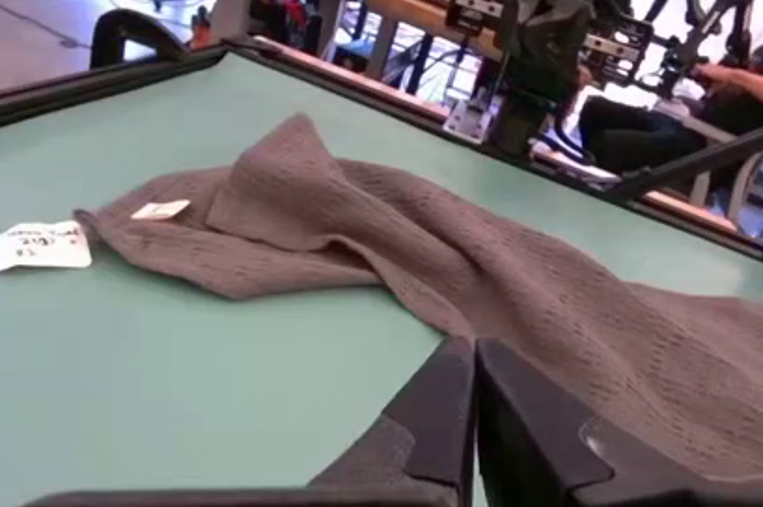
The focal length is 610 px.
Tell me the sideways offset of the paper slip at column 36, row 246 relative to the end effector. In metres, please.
It comes to 0.230 m left.
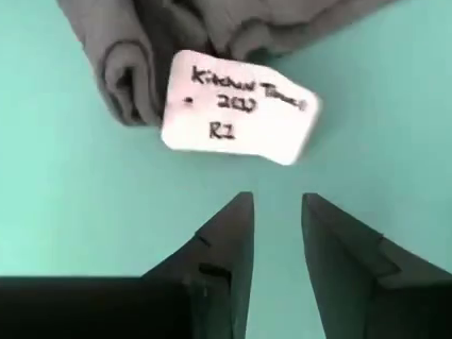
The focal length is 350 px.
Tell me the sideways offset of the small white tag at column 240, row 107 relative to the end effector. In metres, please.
It comes to 0.012 m left.
